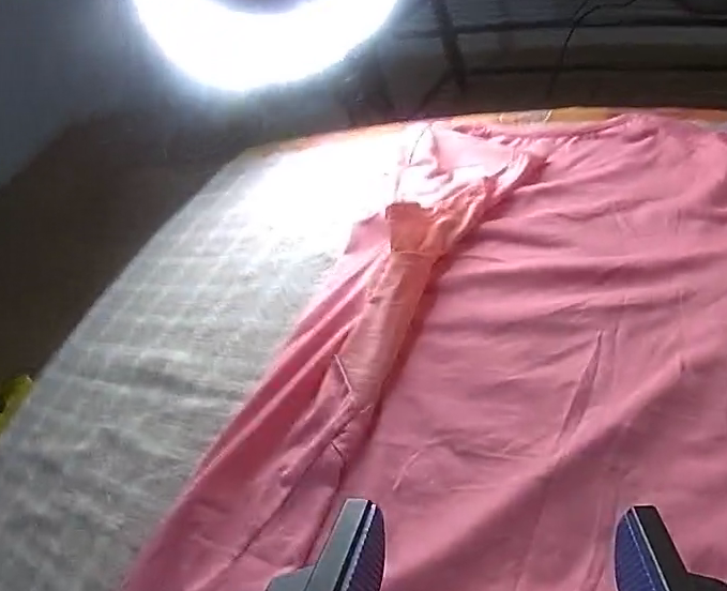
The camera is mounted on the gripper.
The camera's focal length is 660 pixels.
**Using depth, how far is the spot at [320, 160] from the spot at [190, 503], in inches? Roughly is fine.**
Around 15 inches, point to point.

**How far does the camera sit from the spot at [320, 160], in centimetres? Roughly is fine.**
About 65 centimetres.

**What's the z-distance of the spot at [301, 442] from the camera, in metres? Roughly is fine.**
I'd say 0.36 metres.

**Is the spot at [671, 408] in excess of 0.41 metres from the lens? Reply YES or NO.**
NO

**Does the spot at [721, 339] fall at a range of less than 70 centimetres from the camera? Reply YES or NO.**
YES

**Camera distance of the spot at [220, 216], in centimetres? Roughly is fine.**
Somewhere near 64 centimetres.

